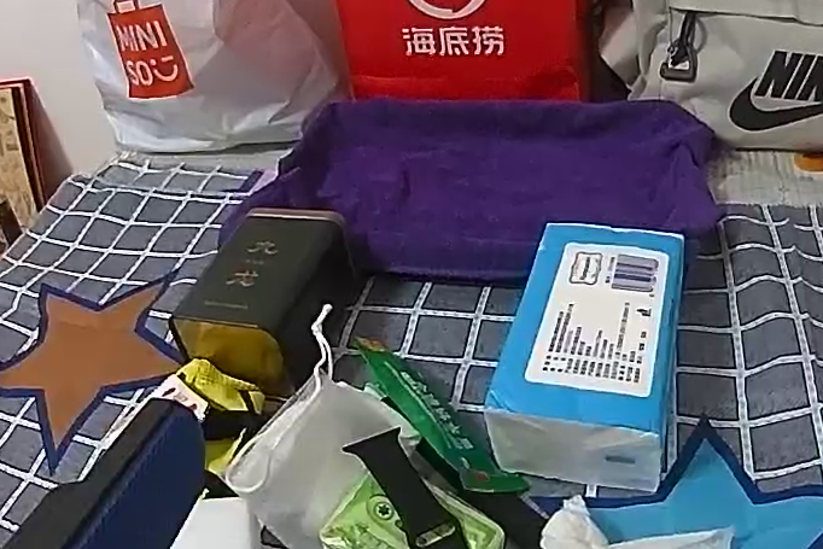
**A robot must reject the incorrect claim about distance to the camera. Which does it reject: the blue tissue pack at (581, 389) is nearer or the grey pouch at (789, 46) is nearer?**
the grey pouch is nearer

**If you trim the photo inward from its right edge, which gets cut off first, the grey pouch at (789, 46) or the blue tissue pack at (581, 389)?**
the grey pouch

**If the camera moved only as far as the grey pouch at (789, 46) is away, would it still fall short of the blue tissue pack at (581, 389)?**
no

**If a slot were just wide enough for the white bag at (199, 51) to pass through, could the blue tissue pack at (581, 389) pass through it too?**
yes

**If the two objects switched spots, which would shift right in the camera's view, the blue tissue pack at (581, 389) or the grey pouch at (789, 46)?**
the blue tissue pack

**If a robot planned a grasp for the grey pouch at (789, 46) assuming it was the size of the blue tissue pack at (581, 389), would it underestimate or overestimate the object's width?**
underestimate

